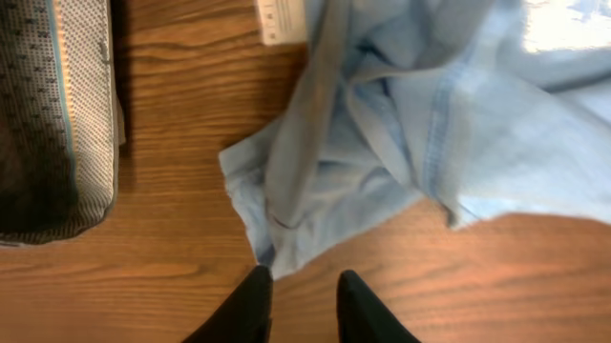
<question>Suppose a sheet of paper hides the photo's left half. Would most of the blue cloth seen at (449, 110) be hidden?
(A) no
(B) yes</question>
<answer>A</answer>
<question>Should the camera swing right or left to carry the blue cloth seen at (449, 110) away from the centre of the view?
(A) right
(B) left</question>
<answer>B</answer>
